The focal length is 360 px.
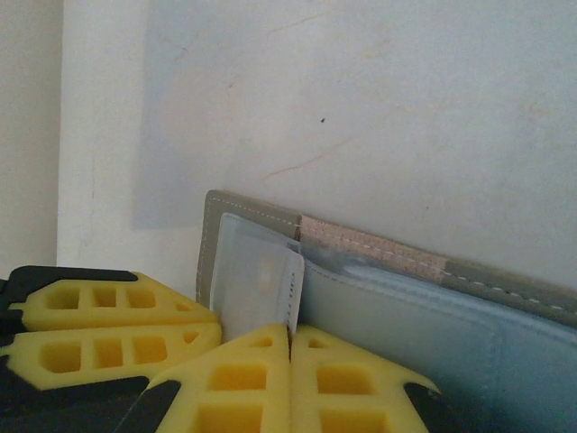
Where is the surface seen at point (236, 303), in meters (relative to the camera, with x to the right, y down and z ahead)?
(-0.019, 0.032, 0.132)

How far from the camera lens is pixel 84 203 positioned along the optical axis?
0.357 meters

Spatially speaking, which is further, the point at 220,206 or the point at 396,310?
the point at 220,206

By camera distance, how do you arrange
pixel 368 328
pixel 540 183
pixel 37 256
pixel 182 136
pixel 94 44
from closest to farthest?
1. pixel 540 183
2. pixel 368 328
3. pixel 182 136
4. pixel 94 44
5. pixel 37 256

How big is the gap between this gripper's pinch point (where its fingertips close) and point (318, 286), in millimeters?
17

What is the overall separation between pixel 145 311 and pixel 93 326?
0.64 inches

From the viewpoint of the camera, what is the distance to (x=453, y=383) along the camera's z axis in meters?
0.071

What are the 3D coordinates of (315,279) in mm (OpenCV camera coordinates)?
(8, 17, 99)

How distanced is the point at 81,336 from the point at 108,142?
0.711 ft

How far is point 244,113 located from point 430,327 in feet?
0.316

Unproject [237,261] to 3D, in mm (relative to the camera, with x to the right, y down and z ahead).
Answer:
(-19, 17, 134)

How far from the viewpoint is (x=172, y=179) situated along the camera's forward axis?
0.600 feet

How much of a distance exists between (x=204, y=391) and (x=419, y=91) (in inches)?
2.96

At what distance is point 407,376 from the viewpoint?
2.59 inches

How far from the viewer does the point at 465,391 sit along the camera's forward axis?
2.72 inches

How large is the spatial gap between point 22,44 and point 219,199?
50.1cm

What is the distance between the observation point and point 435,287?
7.5 centimetres

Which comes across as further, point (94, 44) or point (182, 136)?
point (94, 44)

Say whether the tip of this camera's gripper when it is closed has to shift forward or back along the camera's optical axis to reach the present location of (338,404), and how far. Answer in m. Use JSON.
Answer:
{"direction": "back", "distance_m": 0.036}

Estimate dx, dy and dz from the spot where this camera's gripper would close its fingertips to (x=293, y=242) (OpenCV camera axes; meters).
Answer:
(0.001, -0.026, 0.016)

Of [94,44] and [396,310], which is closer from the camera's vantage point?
[396,310]

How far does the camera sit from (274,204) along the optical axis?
11.8 cm

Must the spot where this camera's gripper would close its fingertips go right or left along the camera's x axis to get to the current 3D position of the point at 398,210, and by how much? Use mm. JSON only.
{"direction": "right", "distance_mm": 25}

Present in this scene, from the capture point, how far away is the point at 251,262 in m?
0.126

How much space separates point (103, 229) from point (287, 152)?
24.0cm

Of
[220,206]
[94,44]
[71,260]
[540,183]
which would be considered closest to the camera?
[540,183]

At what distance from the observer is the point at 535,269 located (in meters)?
0.062
